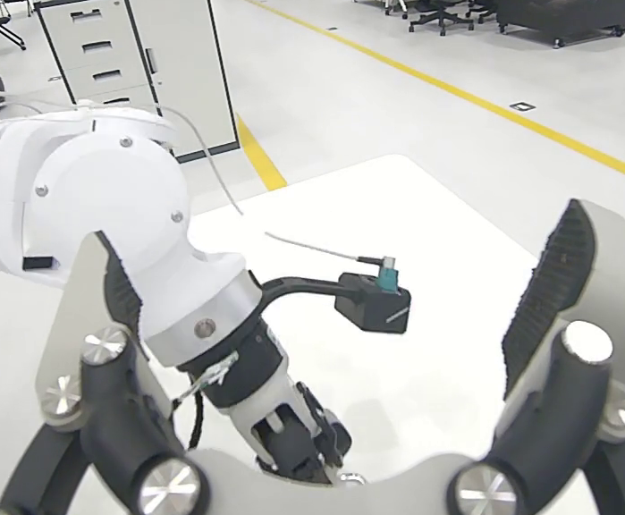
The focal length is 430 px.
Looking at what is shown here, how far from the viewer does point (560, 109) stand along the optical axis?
7.916 ft

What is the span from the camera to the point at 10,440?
3.869ft

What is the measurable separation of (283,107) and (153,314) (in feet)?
9.475

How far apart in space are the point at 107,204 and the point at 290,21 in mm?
5432

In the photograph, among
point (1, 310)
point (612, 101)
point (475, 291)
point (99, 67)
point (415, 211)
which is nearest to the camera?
point (475, 291)

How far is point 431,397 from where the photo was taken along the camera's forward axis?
17.44 inches

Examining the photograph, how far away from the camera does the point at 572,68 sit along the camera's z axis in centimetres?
287.7

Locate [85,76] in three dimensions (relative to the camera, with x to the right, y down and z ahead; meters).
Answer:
(-1.211, -0.961, 2.119)

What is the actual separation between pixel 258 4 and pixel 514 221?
5.561 meters

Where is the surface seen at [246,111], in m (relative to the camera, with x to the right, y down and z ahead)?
(-0.464, -1.049, 2.946)

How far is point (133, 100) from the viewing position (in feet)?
7.430

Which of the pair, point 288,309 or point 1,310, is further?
point 1,310

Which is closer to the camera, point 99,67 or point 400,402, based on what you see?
point 400,402

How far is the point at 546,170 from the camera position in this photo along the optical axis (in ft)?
6.338

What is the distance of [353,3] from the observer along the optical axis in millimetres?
5566

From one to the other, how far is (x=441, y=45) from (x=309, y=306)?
3884 millimetres

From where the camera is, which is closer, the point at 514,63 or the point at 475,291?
the point at 475,291

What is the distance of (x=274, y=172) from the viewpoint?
2211 mm

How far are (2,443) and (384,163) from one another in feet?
4.198

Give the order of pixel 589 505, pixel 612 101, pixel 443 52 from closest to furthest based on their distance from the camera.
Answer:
pixel 589 505, pixel 612 101, pixel 443 52

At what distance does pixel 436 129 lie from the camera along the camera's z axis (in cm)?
238.9

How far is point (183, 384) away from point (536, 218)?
161.9 centimetres

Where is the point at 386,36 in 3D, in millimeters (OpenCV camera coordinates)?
(780, -2262, 4093)
